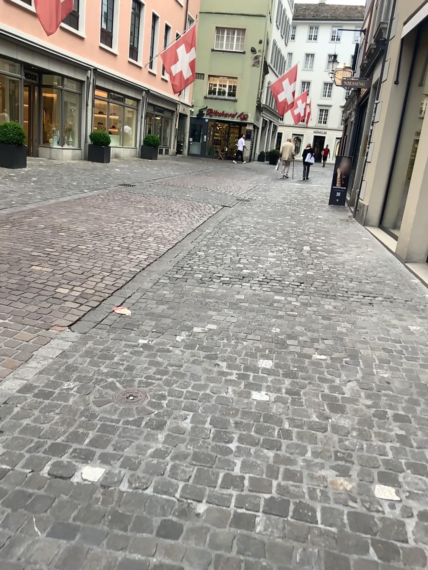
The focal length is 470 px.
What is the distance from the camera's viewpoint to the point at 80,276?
4.37 metres

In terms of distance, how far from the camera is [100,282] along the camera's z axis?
4.28 meters

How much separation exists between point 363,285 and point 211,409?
116 inches

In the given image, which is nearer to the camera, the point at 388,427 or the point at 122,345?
the point at 388,427

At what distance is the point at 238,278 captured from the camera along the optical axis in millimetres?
4801

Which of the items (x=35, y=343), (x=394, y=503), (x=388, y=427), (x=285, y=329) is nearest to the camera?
(x=394, y=503)

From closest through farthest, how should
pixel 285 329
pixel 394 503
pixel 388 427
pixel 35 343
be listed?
pixel 394 503 < pixel 388 427 < pixel 35 343 < pixel 285 329

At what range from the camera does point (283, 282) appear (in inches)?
187

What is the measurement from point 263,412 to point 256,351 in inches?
30.0

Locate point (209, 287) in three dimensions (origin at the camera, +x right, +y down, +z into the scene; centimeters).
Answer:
(-3, 8, 448)

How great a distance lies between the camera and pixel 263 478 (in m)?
1.94

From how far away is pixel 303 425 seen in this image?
7.66ft

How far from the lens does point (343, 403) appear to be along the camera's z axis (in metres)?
2.58

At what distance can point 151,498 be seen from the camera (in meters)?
1.79

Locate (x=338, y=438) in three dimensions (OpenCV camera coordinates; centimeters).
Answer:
(60, 76, 225)

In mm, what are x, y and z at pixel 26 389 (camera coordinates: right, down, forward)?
(-974, 580, 2477)

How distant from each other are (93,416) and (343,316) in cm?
238

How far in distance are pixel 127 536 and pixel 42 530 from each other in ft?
0.95

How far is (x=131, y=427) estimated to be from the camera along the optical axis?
2.21 m

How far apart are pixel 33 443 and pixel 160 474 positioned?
23.1 inches

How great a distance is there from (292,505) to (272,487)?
11 cm

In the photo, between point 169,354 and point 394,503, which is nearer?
point 394,503
